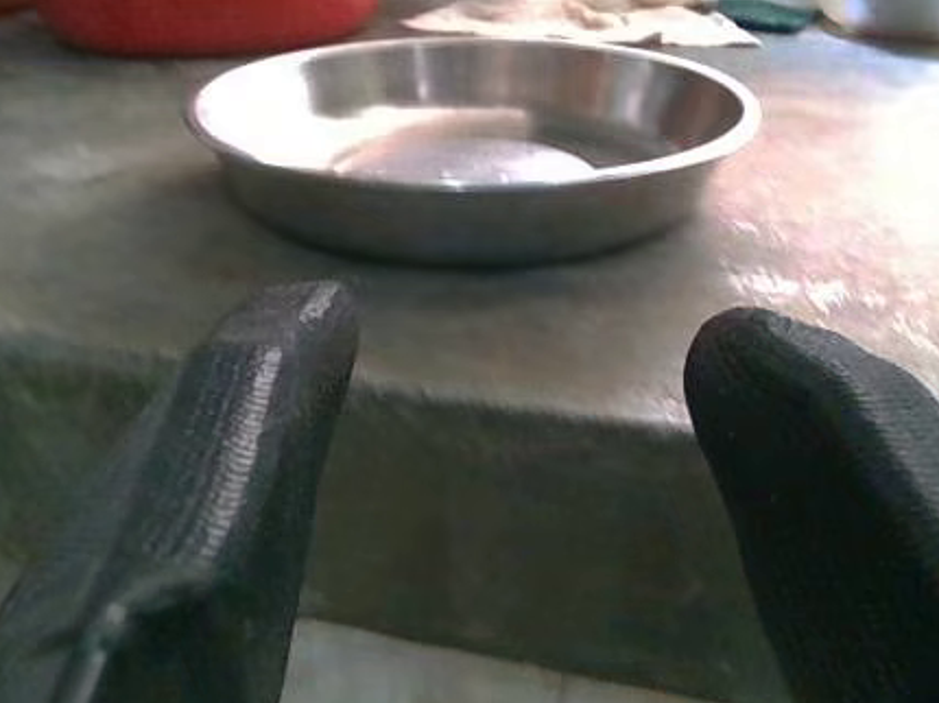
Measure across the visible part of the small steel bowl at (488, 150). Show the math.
Real span ~ 14.5 cm
Edge pixels: (212, 150), (737, 150)
Span in pixels = 737 - 212 = 525 px
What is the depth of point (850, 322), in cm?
21.9
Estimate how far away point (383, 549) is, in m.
0.208
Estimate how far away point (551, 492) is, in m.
0.190
